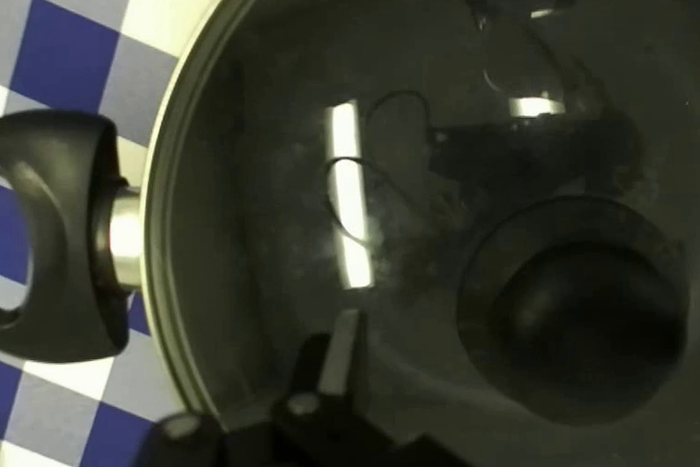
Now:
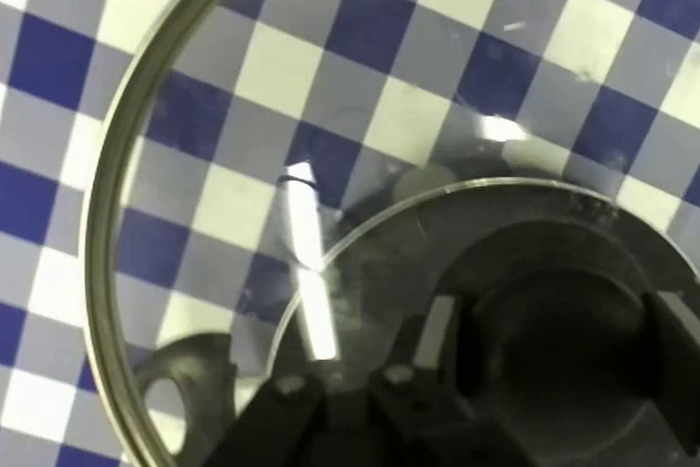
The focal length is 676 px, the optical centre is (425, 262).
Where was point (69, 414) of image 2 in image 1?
out of view
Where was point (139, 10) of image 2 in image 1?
out of view
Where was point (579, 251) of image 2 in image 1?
moved
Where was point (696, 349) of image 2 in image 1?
on the gripper
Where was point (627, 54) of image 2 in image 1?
out of view
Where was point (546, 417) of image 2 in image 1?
moved
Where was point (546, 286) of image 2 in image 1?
moved
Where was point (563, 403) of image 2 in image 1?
moved
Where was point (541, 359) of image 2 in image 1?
moved
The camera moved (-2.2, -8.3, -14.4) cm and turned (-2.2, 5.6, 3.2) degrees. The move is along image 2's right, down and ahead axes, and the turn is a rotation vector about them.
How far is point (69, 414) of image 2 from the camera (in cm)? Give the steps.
Same point in image 1: out of view, so can't triangulate
Depth ≈ 45.2 cm
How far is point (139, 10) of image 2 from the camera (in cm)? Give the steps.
Same point in image 1: out of view, so can't triangulate
Depth ≈ 38.2 cm
